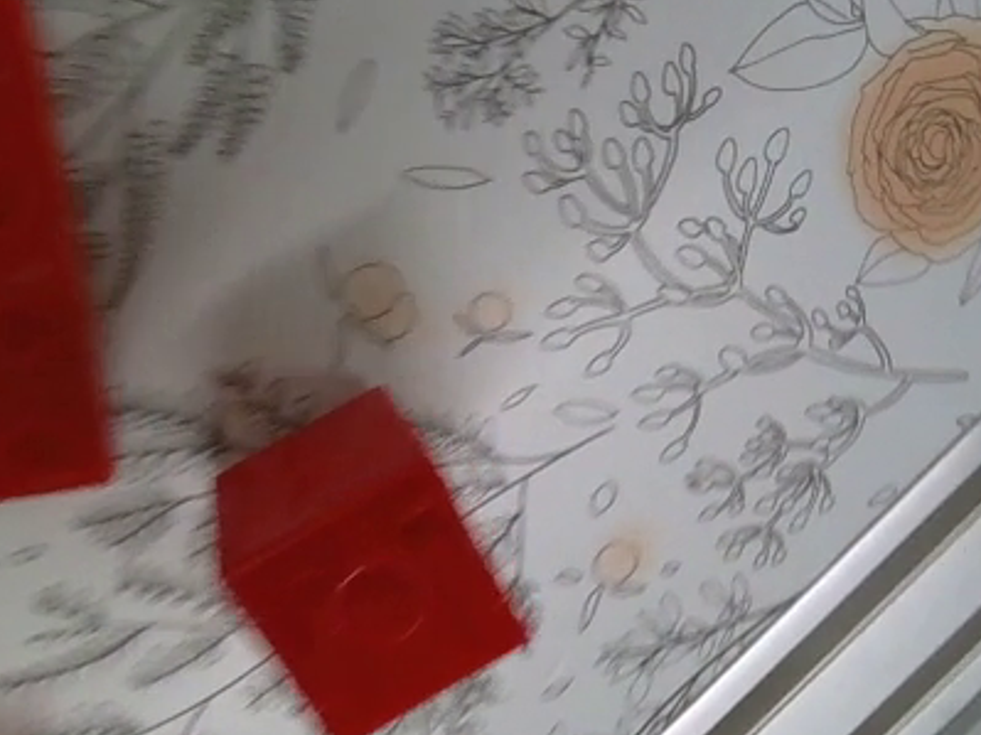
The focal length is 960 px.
need width of the small red lego 3.0 centimetres or so.
